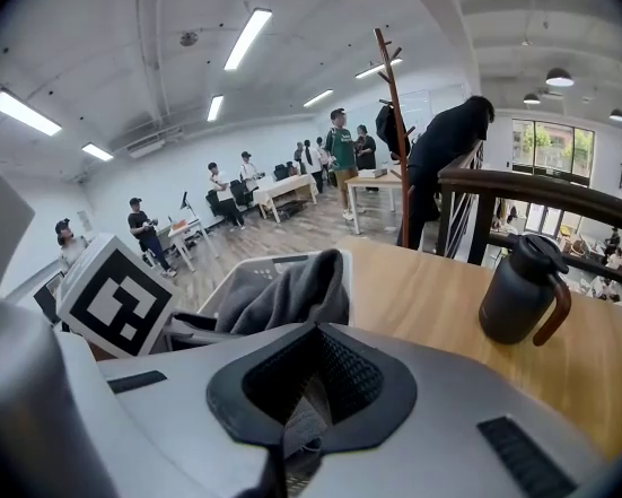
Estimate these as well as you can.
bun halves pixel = not in this picture
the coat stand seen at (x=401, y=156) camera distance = 0.69 m
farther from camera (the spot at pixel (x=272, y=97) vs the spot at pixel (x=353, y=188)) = the spot at pixel (x=272, y=97)
